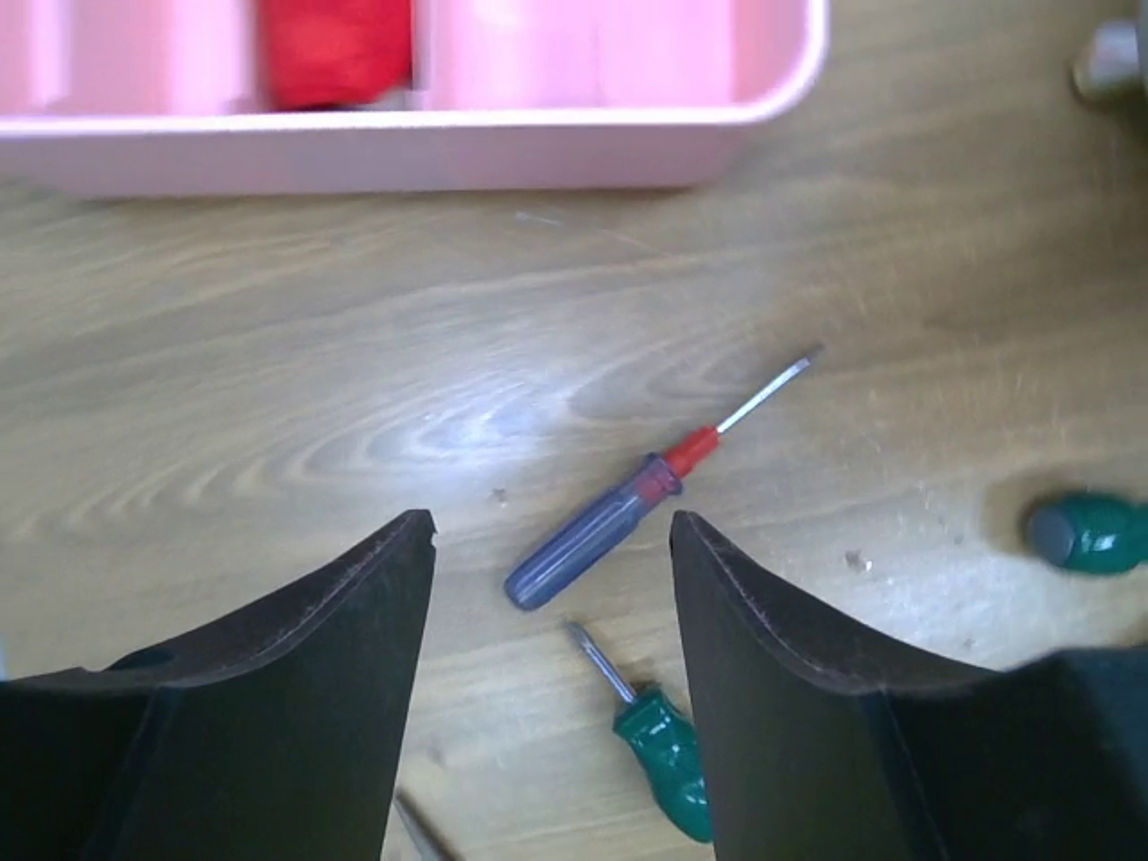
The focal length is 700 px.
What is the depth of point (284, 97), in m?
0.226
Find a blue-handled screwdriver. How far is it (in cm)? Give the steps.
Position in the image: (603, 524)
Opposite edges: (511, 601), (814, 348)
Size in pixels = sqrt((814 - 511)^2 + (601 - 348)^2) = 395 px
Real size: about 16.0 cm
Depth = focal length * real size / size in pixels = 700 * 16.0 / 395 = 28.4 cm
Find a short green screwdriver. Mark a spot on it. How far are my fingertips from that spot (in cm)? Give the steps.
Where the fingertips would meet: pixel (548, 527), depth: about 14.9 cm
Short green screwdriver: pixel (655, 730), depth: about 26.7 cm
Forward = object depth - fingertip depth = 26.7 - 14.9 = 11.8 cm
Right of the fingertips: about 3.6 cm
Down from the fingertips: about 9.3 cm
Distance = sqrt(forward^2 + right^2 + down^2) = sqrt(11.8^2 + 3.6^2 + 9.3^2) = 15.4 cm
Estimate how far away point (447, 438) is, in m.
0.292
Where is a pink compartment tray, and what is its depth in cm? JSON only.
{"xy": [130, 97], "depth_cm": 26.3}
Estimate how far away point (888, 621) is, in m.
0.292
